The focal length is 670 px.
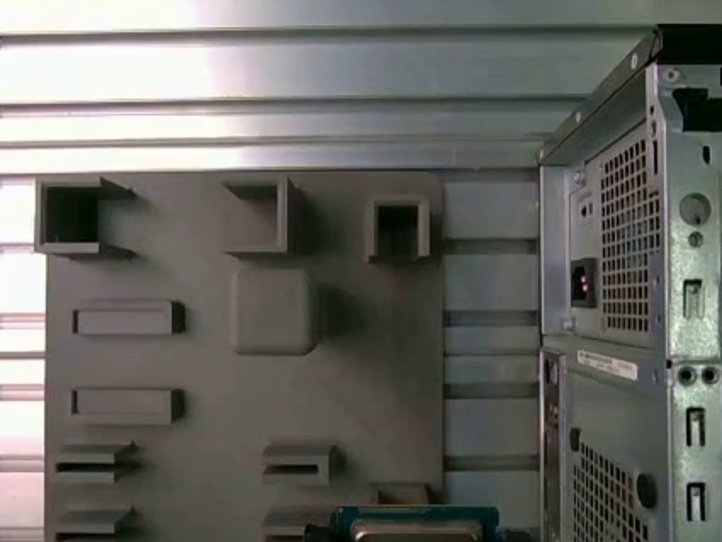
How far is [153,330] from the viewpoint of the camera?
0.361m

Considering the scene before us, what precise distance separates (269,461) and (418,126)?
198 millimetres

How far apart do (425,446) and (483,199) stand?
13.9cm

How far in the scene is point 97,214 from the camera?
0.377 metres

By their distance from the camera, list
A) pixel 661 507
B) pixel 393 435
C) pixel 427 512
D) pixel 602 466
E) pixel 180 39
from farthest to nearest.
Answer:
pixel 180 39 > pixel 393 435 > pixel 602 466 > pixel 661 507 > pixel 427 512

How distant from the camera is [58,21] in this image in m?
0.391

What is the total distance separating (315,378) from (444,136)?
0.151m

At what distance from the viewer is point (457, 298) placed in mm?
371

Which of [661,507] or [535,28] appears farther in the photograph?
[535,28]

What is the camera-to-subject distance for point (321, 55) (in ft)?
1.252

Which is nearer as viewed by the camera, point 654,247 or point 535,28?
point 654,247

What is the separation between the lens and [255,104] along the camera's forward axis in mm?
382

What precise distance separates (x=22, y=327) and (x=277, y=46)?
214mm

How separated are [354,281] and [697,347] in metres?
0.202

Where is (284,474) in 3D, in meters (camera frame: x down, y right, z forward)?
(0.105, -0.039, 0.343)

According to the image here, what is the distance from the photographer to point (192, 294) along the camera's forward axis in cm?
37.0

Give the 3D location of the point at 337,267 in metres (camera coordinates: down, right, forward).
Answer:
(-0.002, -0.013, 0.368)

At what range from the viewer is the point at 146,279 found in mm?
372

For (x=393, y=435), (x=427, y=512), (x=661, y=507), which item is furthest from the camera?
(x=393, y=435)

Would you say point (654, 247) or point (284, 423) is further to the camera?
point (284, 423)

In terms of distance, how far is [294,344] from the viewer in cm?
22.7

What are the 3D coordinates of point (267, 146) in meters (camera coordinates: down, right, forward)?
(-0.069, -0.052, 0.380)

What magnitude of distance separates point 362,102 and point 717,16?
0.674 feet
